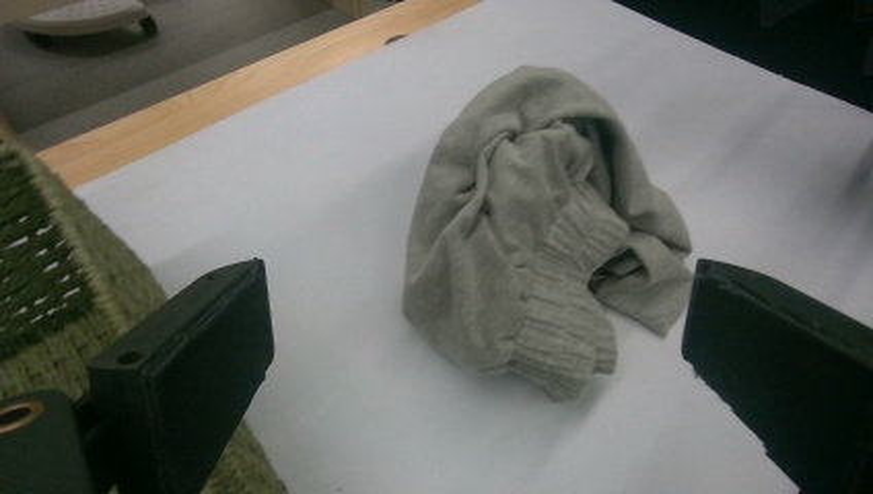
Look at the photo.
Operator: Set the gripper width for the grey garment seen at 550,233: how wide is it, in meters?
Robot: about 0.166 m
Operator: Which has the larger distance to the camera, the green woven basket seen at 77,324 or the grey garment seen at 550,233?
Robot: the green woven basket
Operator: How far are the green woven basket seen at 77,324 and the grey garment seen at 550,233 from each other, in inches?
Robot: about 12.0 in
